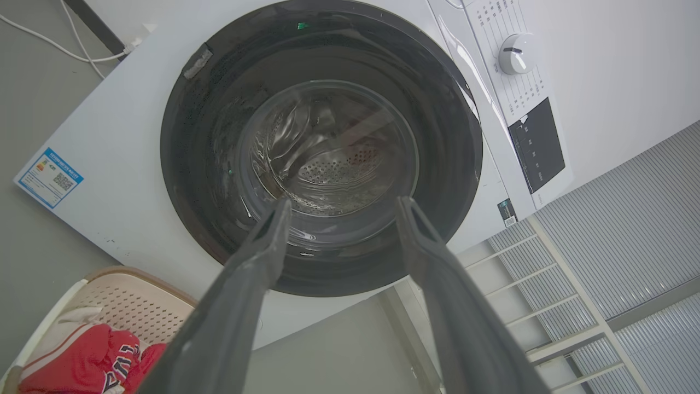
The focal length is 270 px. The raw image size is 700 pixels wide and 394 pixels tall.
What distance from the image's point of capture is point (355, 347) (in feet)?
3.862

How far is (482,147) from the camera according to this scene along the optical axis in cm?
40.6

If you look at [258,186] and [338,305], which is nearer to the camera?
[258,186]

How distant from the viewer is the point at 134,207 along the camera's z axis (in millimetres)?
464

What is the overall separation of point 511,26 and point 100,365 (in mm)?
778

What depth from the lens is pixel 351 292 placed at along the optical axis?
53.2cm

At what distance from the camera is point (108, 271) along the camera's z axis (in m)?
0.386

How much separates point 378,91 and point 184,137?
287 millimetres

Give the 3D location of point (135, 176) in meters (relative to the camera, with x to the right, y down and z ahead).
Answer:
(-0.352, -0.021, 0.437)

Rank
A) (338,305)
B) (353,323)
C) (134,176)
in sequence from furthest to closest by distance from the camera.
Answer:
(353,323)
(338,305)
(134,176)

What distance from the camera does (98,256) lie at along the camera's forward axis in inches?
20.18

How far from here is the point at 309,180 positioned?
531 mm

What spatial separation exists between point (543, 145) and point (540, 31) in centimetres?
18.7

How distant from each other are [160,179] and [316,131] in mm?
273

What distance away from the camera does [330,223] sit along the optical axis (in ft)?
1.843

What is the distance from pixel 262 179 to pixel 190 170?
0.425 ft

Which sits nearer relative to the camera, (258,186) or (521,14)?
(521,14)

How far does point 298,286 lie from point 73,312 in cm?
36.0

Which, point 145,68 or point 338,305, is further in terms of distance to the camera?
point 338,305

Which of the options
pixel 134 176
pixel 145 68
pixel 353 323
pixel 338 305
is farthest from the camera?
pixel 353 323

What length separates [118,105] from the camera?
0.384m

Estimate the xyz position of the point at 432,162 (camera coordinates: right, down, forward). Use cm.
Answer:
(13.6, -4.4, 43.4)

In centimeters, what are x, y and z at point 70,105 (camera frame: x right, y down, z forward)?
(-69.5, -21.1, 63.9)
